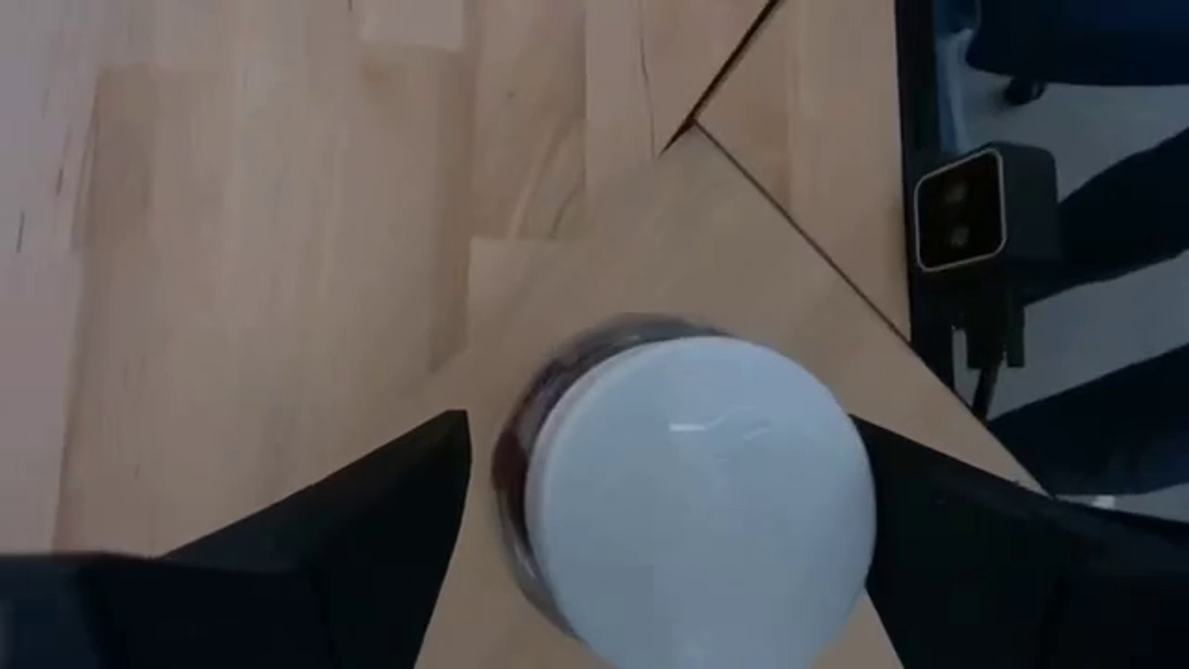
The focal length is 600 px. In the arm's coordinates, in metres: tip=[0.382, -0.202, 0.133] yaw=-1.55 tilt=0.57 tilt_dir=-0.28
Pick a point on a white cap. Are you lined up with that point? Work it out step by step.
White cap: pixel (699, 495)
Where the gripper would land: (654, 444)
Gap right in the image ≈ -0.001 m
Gap up in the image ≈ -0.007 m
Image right, in the arm's axes = (cos(yaw), sin(yaw)) = (cos(-1.55), sin(-1.55)) = (0.021, -1.000)
Image up, in the arm's axes = (-sin(yaw), cos(yaw)) = (1.000, 0.021)
Move = gap right × image right + gap up × image up = -0.001 × (0.021, -1.000) + (-0.007) × (1.000, 0.021) = (-0.007, 0.001) m
Goal = tip + move = (0.382, -0.202) + (-0.007, 0.001) = (0.375, -0.201) m
Length of the move = √((-0.007)² + 0.001²) = 0.007 m
Lined up (within 0.02 m)? 0.007 < 0.02, so yes
